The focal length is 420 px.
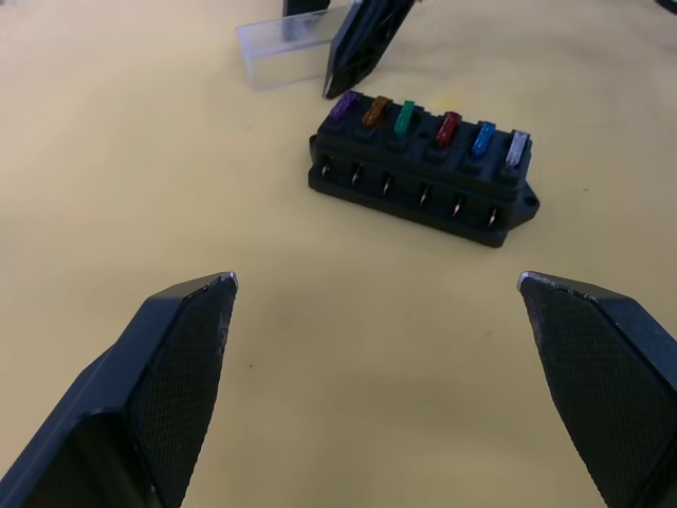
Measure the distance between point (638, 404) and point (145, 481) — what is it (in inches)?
2.89

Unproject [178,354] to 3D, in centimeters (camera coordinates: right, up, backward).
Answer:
(-2.6, -1.7, -6.8)

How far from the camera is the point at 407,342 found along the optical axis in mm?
150

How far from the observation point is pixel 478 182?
0.545ft

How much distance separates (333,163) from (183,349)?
13.3cm

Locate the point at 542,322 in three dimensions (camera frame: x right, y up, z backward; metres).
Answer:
(0.045, -0.016, -0.092)

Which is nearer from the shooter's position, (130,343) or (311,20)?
(130,343)

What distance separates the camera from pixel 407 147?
177 mm

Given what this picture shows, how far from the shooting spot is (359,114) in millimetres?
188

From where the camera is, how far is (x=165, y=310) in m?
0.070

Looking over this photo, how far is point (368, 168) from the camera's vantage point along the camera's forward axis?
18.3 cm

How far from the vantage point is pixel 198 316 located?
7.7 centimetres

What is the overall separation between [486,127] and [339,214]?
0.073m

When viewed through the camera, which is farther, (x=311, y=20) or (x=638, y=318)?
(x=311, y=20)

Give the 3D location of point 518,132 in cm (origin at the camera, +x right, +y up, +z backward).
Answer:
(7.5, 4.9, -17.3)

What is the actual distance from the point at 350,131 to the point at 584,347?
0.437 feet

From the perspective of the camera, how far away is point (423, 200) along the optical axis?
179mm

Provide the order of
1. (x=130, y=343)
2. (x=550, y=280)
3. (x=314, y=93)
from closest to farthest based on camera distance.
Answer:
(x=130, y=343), (x=550, y=280), (x=314, y=93)

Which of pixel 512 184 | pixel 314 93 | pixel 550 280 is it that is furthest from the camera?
pixel 314 93

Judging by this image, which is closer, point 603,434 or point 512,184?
point 603,434

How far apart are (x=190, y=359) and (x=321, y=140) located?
0.130 m

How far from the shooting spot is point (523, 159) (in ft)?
0.552

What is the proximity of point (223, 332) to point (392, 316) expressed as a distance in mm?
82
